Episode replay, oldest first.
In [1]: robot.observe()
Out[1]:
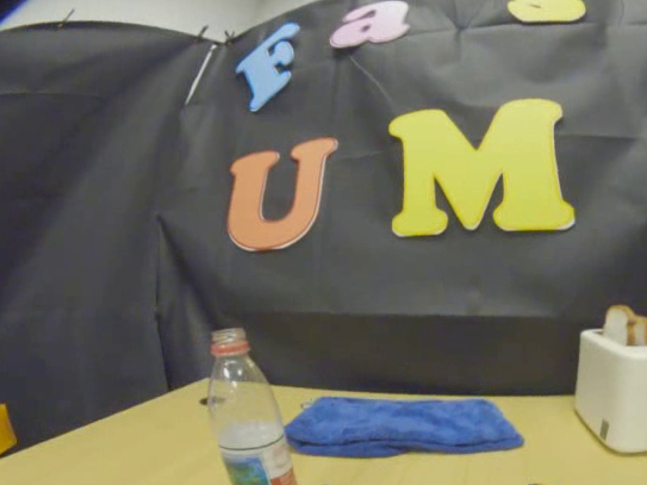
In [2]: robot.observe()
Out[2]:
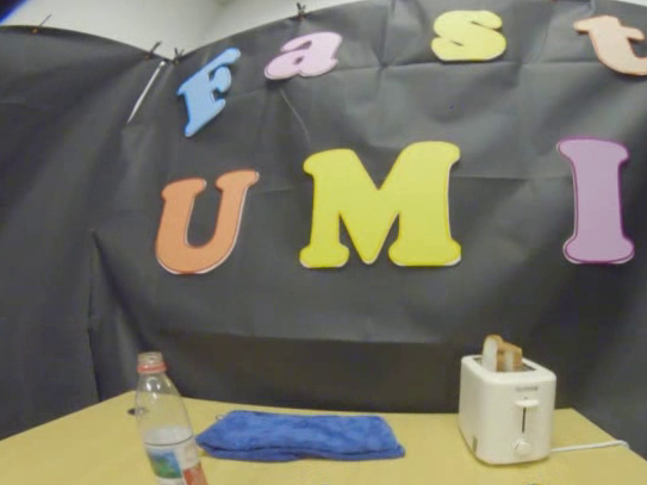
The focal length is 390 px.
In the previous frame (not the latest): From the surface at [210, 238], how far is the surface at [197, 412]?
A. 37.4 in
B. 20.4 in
B. 20.4 in
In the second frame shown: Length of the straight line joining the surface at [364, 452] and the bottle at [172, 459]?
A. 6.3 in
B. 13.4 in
B. 13.4 in
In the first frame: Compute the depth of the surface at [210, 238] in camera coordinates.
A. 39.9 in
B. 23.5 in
A. 39.9 in
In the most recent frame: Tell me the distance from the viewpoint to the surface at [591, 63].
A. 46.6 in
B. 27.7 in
B. 27.7 in
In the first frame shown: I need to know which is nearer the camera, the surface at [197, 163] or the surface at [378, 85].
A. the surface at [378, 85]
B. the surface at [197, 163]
A. the surface at [378, 85]
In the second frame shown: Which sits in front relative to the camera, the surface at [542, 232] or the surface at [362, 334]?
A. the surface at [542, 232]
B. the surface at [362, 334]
A. the surface at [542, 232]
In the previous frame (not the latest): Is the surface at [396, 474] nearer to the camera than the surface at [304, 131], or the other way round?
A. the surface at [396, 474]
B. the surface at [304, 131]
A. the surface at [396, 474]
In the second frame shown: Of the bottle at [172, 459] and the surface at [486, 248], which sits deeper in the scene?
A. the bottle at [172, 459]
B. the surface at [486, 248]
B. the surface at [486, 248]
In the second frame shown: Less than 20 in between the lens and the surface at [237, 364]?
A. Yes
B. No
B. No
